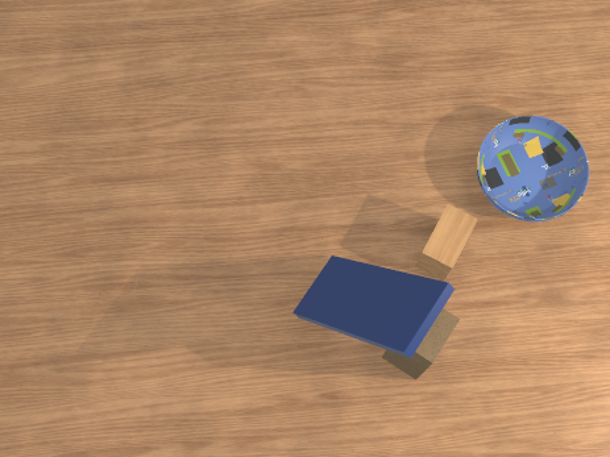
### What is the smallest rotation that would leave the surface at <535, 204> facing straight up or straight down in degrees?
2 deg.

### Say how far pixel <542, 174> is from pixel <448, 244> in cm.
16.4 cm.

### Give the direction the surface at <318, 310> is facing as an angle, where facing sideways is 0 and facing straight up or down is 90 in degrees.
40 deg.

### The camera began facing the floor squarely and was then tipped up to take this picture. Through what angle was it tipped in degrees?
18 deg.

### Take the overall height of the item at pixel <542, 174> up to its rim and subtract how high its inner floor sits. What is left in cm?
3.4 cm.

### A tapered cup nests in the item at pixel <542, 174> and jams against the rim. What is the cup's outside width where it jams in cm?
12.3 cm.

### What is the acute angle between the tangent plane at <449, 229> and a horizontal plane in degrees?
0 deg.

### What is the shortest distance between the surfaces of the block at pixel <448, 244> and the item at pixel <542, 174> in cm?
3.3 cm.

